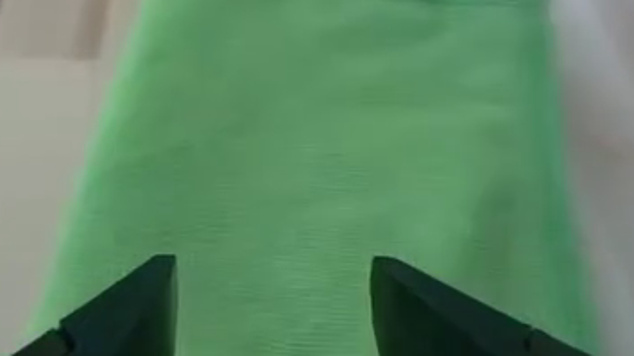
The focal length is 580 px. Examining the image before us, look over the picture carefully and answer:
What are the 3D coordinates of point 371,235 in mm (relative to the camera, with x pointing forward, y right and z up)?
(192, 16, -18)

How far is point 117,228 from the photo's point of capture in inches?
6.78

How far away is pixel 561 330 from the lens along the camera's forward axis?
186 millimetres

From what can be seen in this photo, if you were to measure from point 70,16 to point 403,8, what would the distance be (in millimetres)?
142

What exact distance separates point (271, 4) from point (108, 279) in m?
0.14

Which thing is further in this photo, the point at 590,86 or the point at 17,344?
the point at 590,86

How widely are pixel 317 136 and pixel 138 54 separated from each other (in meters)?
0.08

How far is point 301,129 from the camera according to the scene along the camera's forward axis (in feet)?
0.69

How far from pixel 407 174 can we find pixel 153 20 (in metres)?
0.12

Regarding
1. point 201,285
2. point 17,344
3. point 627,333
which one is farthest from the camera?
point 627,333

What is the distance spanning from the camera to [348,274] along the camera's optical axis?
0.18m

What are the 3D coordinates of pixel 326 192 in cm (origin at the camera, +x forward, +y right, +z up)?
(19.7, 0.2, -0.5)

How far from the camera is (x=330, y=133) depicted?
0.699 ft

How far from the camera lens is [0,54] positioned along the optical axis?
20.2 centimetres

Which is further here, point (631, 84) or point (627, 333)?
point (631, 84)

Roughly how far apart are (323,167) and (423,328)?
120 mm

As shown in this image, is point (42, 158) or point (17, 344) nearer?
point (17, 344)

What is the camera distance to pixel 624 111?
25.1 centimetres

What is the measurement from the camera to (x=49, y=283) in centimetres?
15.7

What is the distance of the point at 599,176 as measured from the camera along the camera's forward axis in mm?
228

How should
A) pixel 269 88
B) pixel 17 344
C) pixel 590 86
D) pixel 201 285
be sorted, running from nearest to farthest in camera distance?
pixel 17 344, pixel 201 285, pixel 269 88, pixel 590 86

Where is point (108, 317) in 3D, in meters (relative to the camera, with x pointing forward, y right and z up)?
(0.075, -0.028, -0.019)

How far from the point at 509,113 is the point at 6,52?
194 millimetres
